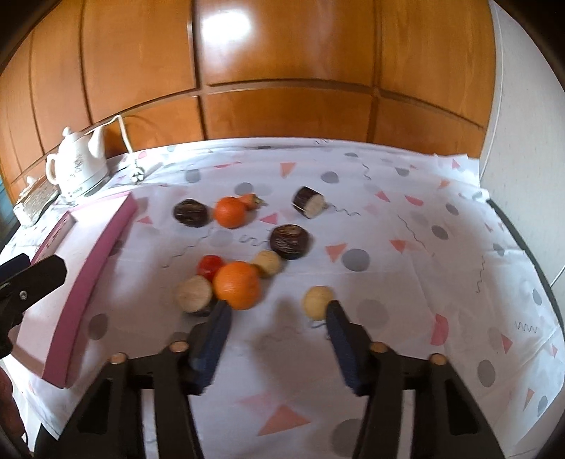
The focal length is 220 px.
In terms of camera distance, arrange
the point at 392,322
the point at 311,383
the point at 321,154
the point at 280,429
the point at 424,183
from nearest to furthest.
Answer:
the point at 280,429 < the point at 311,383 < the point at 392,322 < the point at 424,183 < the point at 321,154

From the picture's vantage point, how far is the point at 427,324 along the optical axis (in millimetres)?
159

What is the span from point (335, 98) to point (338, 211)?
28.5 centimetres

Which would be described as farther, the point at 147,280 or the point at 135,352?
the point at 147,280

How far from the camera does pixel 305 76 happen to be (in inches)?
13.57

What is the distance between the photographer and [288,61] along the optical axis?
32.2cm

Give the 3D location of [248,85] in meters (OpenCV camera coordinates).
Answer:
(-0.062, -0.344, 0.369)

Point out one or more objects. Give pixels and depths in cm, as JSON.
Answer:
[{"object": "red fruit", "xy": [211, 266], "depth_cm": 19.3}, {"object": "small tan fruit", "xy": [269, 262], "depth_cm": 20.1}, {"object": "large orange", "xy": [237, 284], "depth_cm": 16.5}, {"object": "small yellow fruit", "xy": [318, 300], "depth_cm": 16.8}]

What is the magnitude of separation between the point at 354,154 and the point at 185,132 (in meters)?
0.40

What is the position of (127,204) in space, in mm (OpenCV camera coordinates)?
(-228, -65, 271)

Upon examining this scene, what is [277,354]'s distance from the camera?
0.499 ft

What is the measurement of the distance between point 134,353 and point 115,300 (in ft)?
0.23

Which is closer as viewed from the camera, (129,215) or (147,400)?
(147,400)

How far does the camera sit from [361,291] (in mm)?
192

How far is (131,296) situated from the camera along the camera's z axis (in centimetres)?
18.3

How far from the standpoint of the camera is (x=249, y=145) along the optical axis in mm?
446

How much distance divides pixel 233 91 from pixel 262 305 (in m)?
0.44

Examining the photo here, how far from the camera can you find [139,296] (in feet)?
0.61
